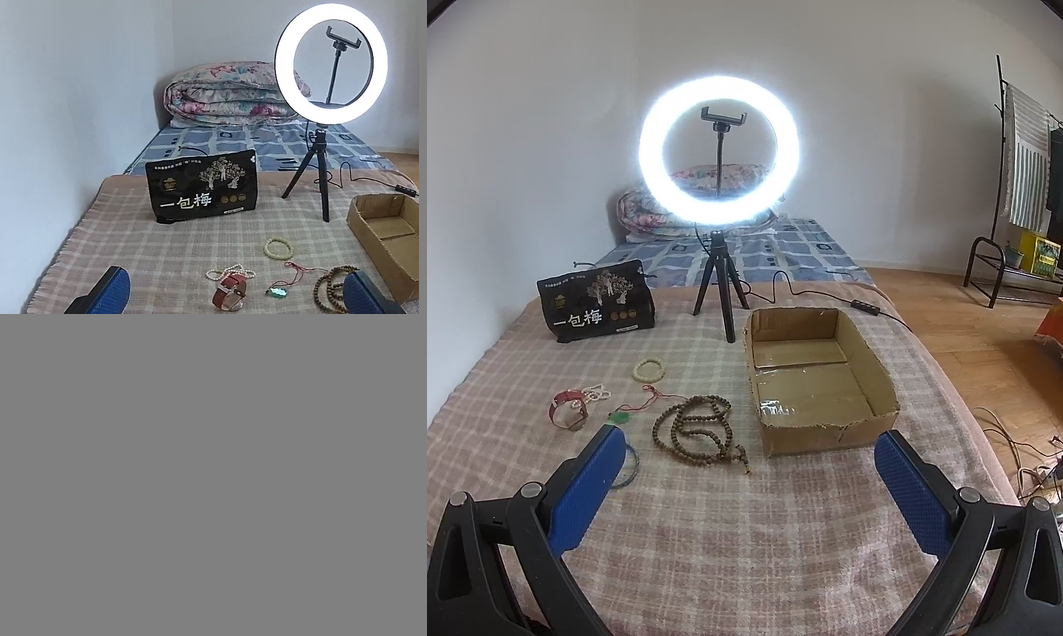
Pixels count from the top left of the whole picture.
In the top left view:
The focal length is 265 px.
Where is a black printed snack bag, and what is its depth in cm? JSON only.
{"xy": [202, 191], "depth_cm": 56.6}
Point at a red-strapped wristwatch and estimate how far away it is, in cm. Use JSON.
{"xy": [230, 291], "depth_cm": 35.5}
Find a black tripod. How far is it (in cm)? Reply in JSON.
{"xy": [320, 146], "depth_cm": 56.0}
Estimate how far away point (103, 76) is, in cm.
67.0
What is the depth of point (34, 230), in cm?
40.4
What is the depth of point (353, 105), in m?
0.504
